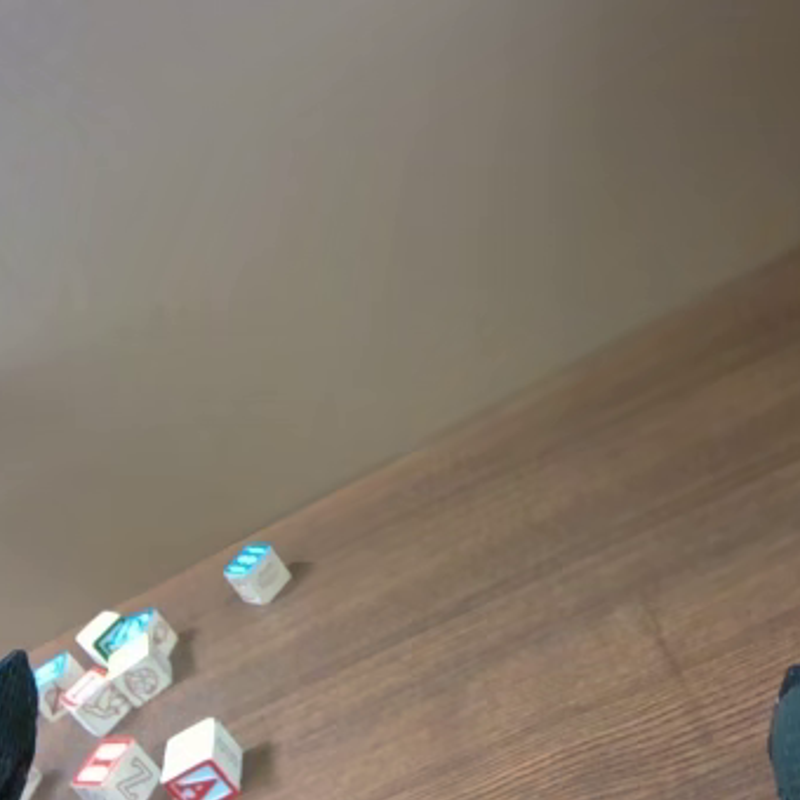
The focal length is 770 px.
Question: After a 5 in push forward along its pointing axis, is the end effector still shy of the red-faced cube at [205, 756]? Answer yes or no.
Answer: Yes

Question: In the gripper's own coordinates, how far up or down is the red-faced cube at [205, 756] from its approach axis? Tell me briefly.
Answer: The gripper should go 9.3 in down.

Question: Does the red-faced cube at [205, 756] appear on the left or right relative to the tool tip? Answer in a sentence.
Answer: Relative to my fingers, the red-faced cube at [205, 756] is on my left.

